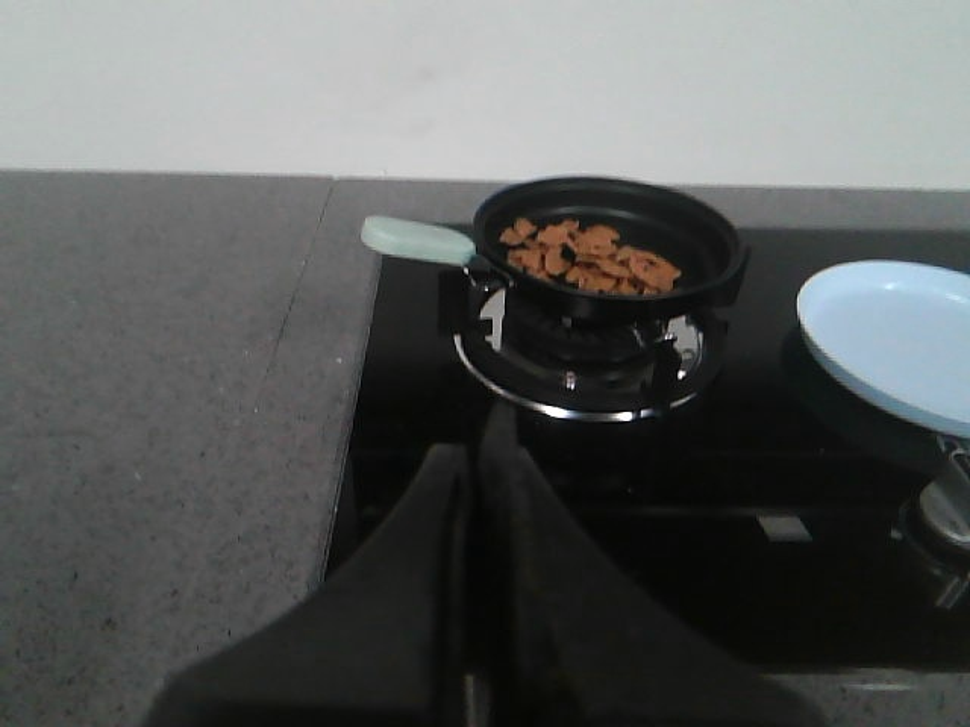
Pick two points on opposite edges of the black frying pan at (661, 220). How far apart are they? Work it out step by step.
Real span ≈ 22.0 cm
Edges: (362, 230), (746, 262)
Span in pixels = √((746 − 362)² + (262 − 230)²) = 385 px
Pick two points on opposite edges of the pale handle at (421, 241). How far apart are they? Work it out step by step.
Real span ≈ 6.3 cm
Edges: (361, 231), (474, 251)
Span in pixels = √((474 − 361)² + (251 − 231)²) = 115 px
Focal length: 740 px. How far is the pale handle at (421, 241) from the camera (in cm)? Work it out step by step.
Depth = focal length × real span ÷ span in pixels = 740 × 6.3 ÷ 115 = 40.5 cm
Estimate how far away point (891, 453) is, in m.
0.43
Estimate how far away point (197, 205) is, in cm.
66.9
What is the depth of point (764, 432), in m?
0.44
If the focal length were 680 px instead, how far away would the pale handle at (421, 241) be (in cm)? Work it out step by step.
Depth = focal length × real span ÷ span in pixels = 680 × 6.3 ÷ 115 = 37.3 cm
